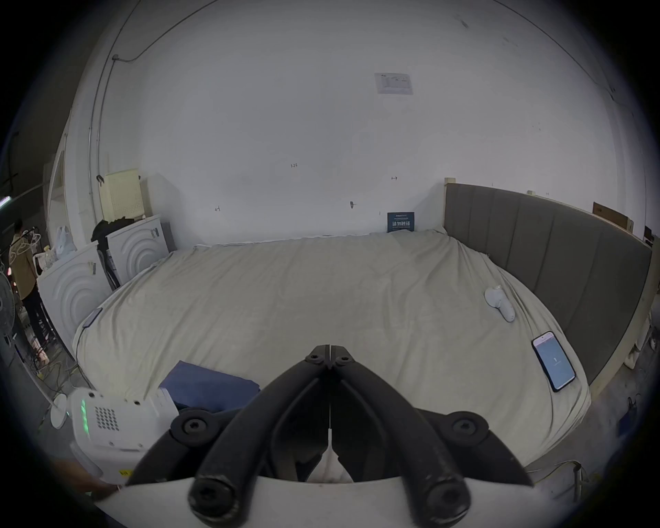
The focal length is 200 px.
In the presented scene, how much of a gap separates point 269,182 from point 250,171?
0.17 m

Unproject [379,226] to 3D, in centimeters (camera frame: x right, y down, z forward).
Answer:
(31.8, -24.4, 121.4)

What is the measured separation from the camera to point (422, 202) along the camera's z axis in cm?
111.9

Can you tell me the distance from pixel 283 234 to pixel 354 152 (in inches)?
27.73

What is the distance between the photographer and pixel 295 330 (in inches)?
17.87

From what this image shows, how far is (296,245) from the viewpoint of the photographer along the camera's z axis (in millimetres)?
1064

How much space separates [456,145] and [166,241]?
94.90 inches

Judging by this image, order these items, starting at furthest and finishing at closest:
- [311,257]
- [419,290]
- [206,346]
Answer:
[311,257]
[419,290]
[206,346]

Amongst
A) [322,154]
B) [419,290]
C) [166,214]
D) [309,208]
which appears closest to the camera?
[419,290]

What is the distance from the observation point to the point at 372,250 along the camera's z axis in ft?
2.89

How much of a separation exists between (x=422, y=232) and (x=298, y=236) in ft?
2.60

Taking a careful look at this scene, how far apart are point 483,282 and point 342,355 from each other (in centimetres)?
62.3

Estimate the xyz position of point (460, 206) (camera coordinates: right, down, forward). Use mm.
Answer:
(659, -290, 817)

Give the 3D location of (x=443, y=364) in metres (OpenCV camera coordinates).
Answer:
(0.225, 0.199, 0.313)

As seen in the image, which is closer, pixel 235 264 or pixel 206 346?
pixel 206 346

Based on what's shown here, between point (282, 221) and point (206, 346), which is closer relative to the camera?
point (206, 346)

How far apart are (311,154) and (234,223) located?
0.73 metres

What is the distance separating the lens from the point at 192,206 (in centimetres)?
127.8

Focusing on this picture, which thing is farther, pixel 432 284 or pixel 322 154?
pixel 322 154

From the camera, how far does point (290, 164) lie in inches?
43.55

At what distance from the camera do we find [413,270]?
2.113ft

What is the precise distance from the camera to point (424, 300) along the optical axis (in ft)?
1.61

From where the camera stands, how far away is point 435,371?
0.30 m
